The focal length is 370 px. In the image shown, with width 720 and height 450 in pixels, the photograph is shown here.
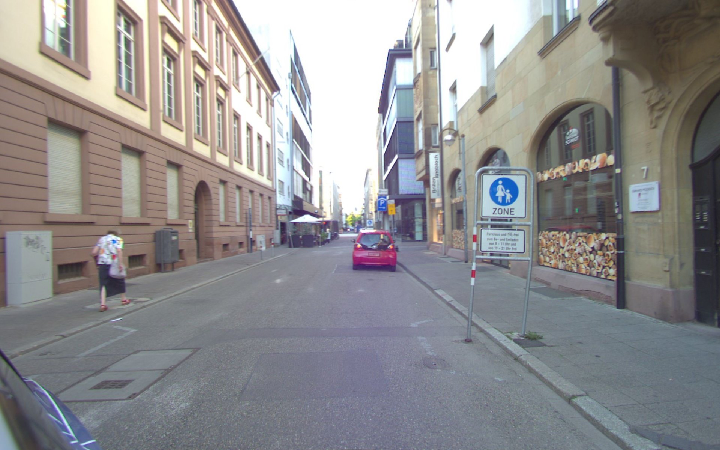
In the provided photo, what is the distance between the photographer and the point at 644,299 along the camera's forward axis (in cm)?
546

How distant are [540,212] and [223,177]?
18.2m

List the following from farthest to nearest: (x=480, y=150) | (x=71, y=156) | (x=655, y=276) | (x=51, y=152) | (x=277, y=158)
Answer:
(x=277, y=158) → (x=480, y=150) → (x=71, y=156) → (x=51, y=152) → (x=655, y=276)

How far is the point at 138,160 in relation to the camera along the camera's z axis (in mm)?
12549

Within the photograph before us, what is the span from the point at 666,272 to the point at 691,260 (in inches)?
12.1

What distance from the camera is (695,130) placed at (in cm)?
494

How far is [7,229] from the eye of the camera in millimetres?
7557

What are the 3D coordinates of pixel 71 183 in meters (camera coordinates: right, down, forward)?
(-7.27, -1.02, 9.61)

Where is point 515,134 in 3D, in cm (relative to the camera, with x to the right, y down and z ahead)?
(421, -226, 977)

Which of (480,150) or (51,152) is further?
(480,150)

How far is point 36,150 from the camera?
8.30 meters

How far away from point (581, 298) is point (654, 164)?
272 cm

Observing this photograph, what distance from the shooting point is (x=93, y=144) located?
10147 mm

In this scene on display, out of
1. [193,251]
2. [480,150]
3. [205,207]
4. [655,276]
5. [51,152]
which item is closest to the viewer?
[655,276]

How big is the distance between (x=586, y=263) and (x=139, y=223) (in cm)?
1251

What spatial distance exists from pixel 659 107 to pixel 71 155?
1235cm

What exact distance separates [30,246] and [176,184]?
312 inches

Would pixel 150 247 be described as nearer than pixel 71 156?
No

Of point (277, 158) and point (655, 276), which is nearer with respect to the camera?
point (655, 276)

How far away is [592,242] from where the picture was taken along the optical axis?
7051 mm

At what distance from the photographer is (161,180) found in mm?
13631

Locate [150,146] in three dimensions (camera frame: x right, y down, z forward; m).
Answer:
(-7.09, -2.61, 13.03)

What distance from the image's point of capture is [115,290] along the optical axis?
25.0 ft
